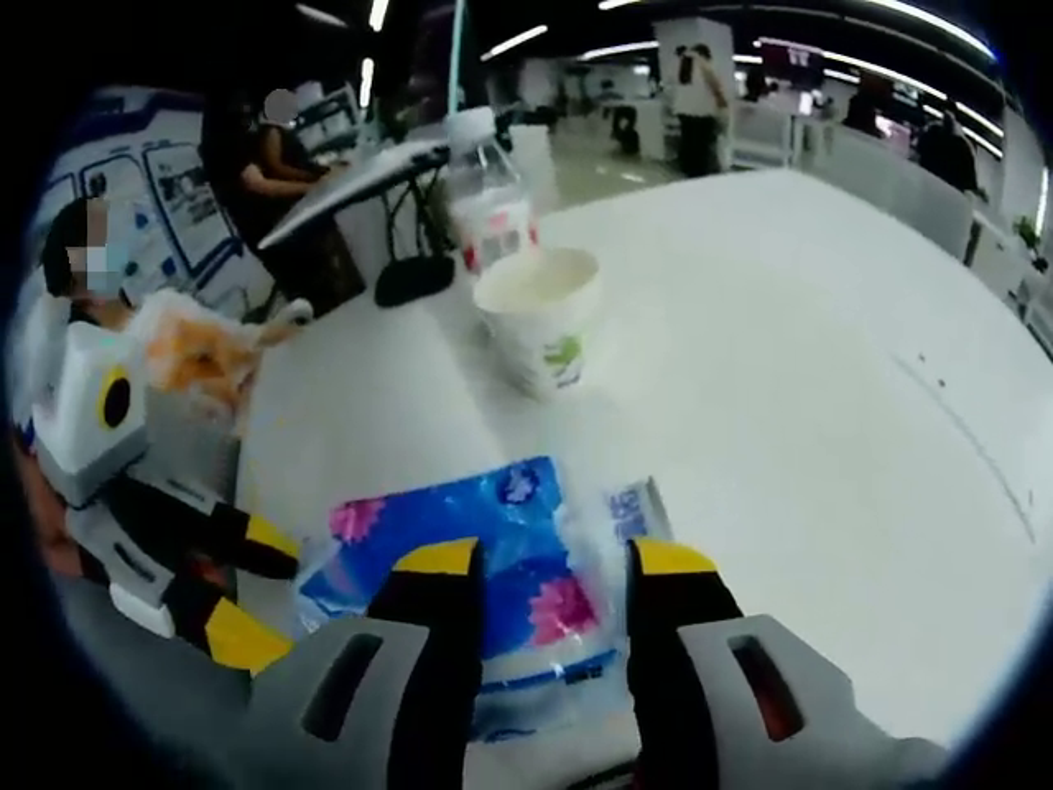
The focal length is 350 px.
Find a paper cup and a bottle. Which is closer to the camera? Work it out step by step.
Paper cup: pixel (547, 313), depth ~ 16.8 cm
Bottle: pixel (491, 213), depth ~ 19.5 cm
Compare the depths: 16.8 < 19.5
Answer: paper cup
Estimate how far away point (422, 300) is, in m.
0.35
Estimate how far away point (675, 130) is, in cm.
262.6
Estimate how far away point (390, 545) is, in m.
0.14
